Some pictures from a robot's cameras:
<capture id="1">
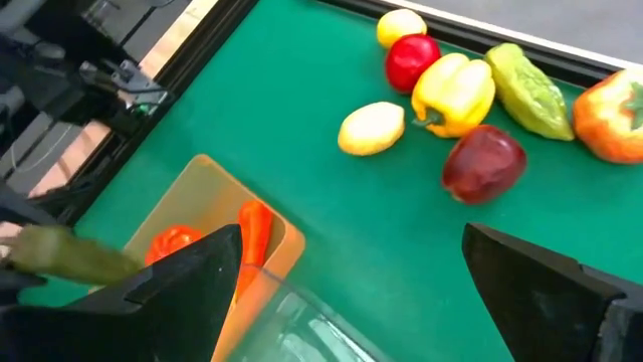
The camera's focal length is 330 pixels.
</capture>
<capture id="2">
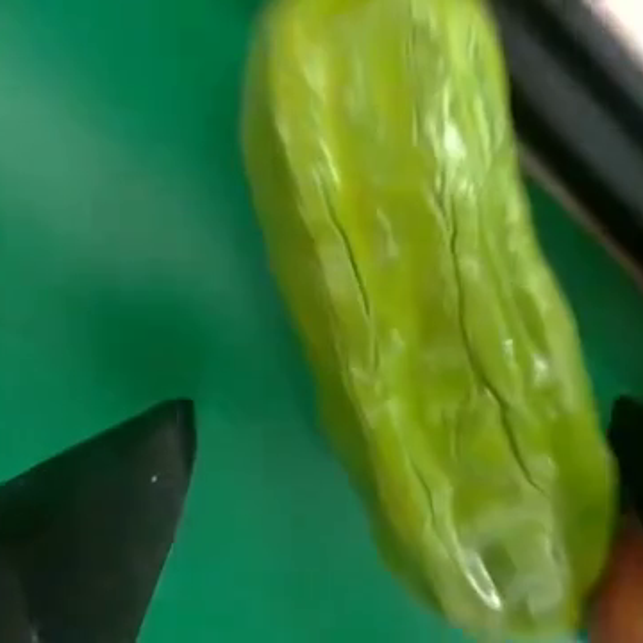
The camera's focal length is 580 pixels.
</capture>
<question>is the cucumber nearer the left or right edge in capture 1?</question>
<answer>left</answer>
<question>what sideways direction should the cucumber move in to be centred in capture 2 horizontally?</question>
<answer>left</answer>
